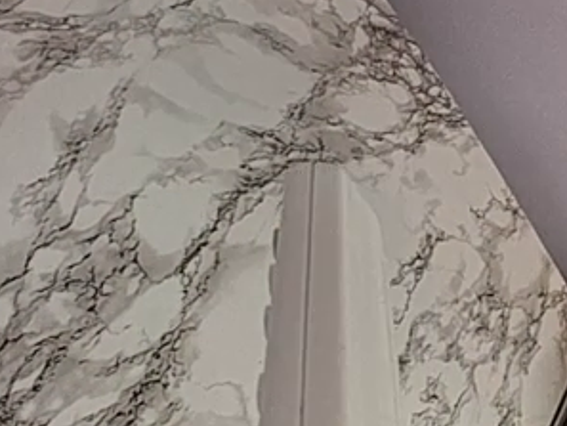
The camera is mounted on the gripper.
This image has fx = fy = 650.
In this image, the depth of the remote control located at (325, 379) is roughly 9.0 centimeters.
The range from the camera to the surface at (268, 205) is 44.2 centimeters.
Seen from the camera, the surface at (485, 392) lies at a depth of 50.5 centimeters.
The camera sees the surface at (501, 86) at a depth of 67.4 centimeters.
